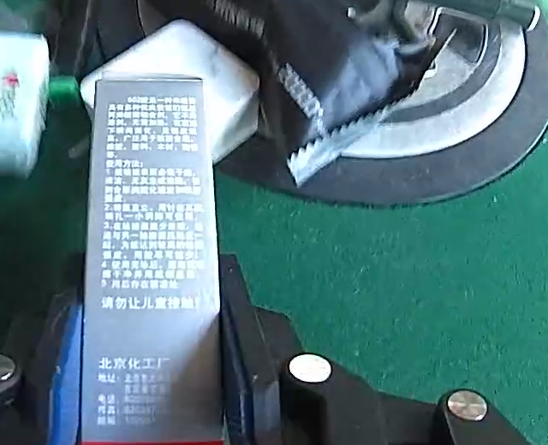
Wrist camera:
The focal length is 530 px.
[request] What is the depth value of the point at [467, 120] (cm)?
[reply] About 20.5 cm from the camera.
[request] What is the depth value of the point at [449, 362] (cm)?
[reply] About 15.9 cm from the camera.
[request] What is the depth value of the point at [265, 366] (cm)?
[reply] About 8.9 cm from the camera.
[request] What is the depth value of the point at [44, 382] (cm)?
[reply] About 7.7 cm from the camera.
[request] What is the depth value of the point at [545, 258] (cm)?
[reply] About 17.8 cm from the camera.
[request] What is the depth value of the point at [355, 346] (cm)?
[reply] About 15.9 cm from the camera.
